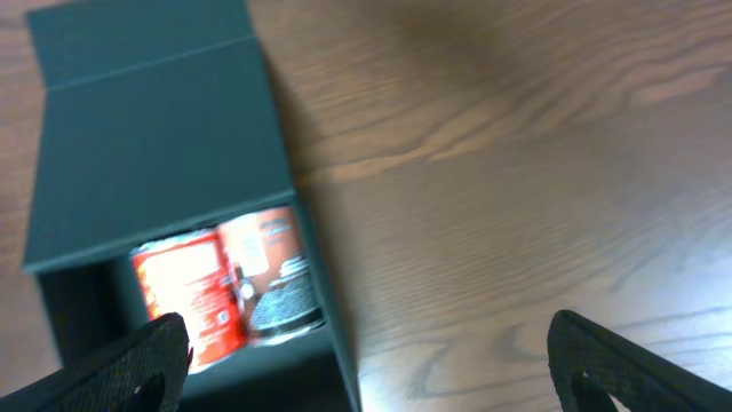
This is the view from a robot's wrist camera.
Report the point-to-point distance between point [532, 60] and point [419, 303]. Measure in centimetres.
Answer: approximately 27.4 centimeters
How far back from the lens is point [540, 234] in centimetres?
Answer: approximately 37.5 centimeters
How much distance separates the camera from point [660, 351] in centimetres?
Answer: approximately 38.0 centimeters
Camera-to-point [52, 287] range in centimetres?
Answer: approximately 27.3 centimeters
Camera distance of point [532, 60] in centimetres?
Answer: approximately 38.0 centimeters
Is point [402, 104] less than 66 centimeters away from where the picture was taken? Answer yes or no.
Answer: yes
Check whether the distance from the camera to point [373, 267] is below 50 centimeters. Answer yes or no.
Answer: yes
